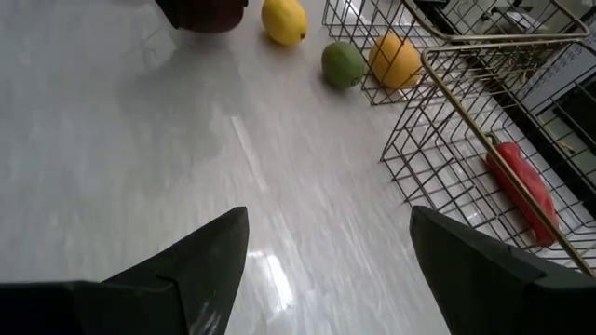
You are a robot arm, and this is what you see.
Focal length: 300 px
In camera coordinates, pixel <153, 53> has a depth of 13.1 inches.
The estimated distance from pixel <47, 215> to pixel <209, 67> is 8.3 inches.
Pixel <47, 215> and pixel <209, 67> differ in depth, and the closer of them is pixel <47, 215>.
